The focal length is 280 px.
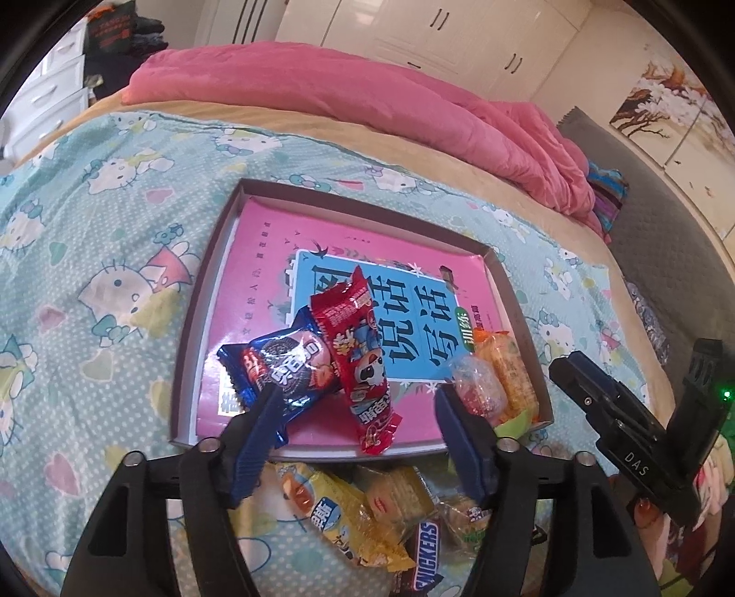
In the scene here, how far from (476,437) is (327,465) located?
116 mm

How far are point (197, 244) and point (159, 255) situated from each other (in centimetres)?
3.5

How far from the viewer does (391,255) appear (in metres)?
0.283

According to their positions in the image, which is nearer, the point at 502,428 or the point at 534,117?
the point at 502,428

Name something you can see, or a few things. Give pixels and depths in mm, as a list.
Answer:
- yellow packet (349, 519): 133 mm
- red snack packet (363, 363): 140 mm
- blue Oreo packet (285, 368): 158 mm
- shallow grey box (367, 215): 280 mm

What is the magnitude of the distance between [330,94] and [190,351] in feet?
1.692

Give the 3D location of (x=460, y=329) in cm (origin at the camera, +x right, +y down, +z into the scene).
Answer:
(9.6, 1.4, 26.5)

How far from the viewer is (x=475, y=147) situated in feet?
1.877

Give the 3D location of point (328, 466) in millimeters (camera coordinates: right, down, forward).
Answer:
(-21, 97, 163)

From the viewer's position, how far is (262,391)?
10.5 cm

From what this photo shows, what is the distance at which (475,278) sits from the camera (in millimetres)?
317

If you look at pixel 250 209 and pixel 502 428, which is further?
pixel 250 209

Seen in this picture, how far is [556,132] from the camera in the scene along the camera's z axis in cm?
73.3

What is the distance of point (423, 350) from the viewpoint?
0.765ft

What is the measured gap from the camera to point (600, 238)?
3.393ft

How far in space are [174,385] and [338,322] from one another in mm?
94

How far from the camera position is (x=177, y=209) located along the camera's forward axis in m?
0.208

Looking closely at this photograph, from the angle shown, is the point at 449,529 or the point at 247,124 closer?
the point at 449,529
